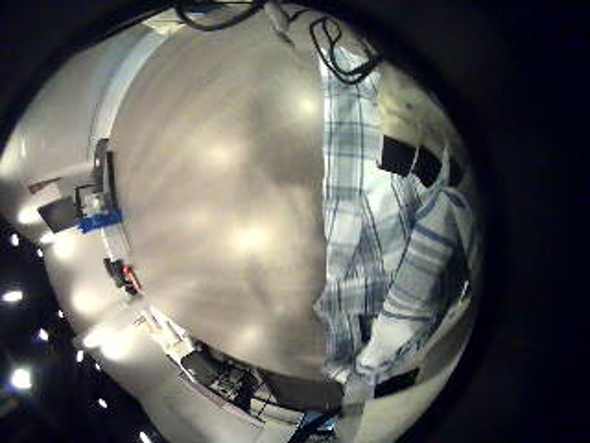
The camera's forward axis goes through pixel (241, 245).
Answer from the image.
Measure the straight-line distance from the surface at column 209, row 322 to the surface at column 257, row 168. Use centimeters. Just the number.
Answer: 38.0
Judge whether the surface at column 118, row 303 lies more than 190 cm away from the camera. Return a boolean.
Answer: true
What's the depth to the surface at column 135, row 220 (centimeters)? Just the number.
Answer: 42.9
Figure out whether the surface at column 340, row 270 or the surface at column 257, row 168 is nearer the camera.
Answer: surface at column 340, row 270
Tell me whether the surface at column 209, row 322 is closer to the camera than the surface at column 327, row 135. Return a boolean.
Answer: false
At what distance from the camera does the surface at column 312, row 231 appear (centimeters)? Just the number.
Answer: 14.0
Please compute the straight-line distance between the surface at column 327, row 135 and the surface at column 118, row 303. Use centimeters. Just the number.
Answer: 529.3
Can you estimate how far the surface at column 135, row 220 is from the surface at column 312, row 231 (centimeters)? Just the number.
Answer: 55.4
